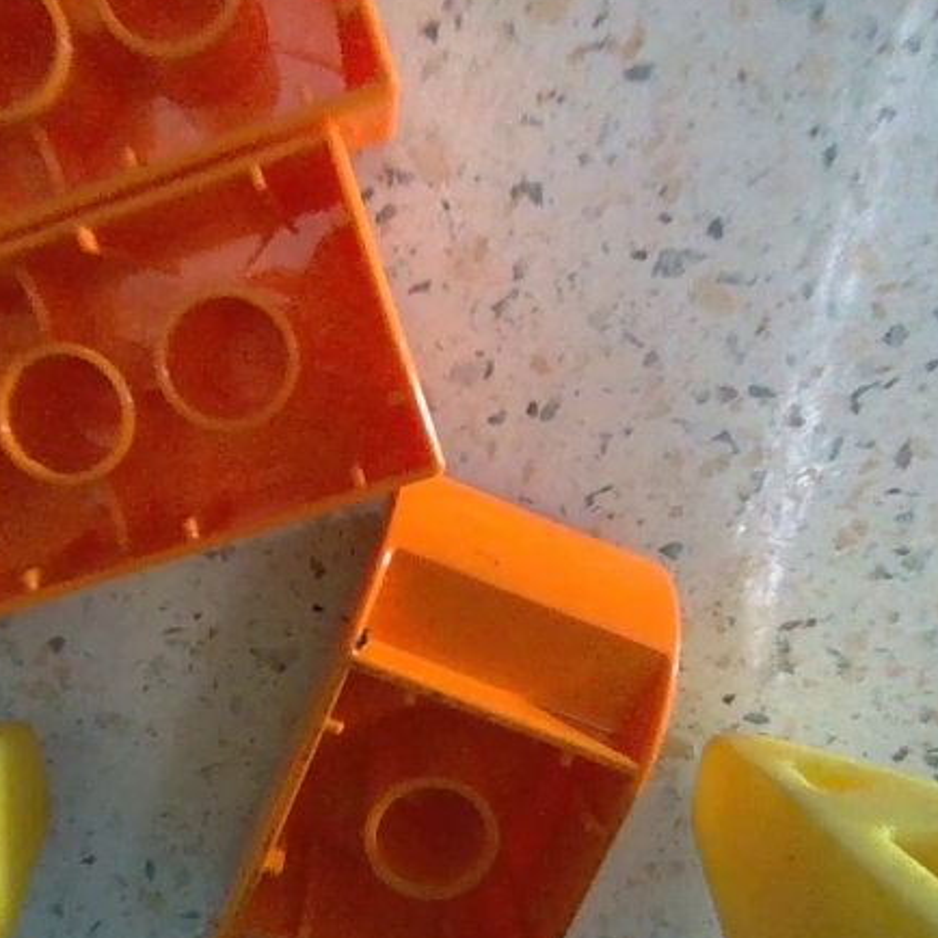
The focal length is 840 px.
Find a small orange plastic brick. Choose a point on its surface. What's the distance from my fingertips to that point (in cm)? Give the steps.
Where the fingertips would meet: pixel (367, 776), depth ≈ 9.3 cm
Small orange plastic brick: pixel (474, 759), depth ≈ 8.1 cm
Ahead = object depth − fingertip depth = 8.1 − 9.3 = -1.2 cm
Right of the fingertips ≈ 1.0 cm
Down from the fingertips ≈ -0.6 cm
Total distance = √(ahead² + right² + down²) = √((-1.2)² + 1.0² + (-0.6)²) = 1.7 cm
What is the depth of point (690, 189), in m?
0.093
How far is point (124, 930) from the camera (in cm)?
10.9
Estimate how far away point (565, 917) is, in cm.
8.2
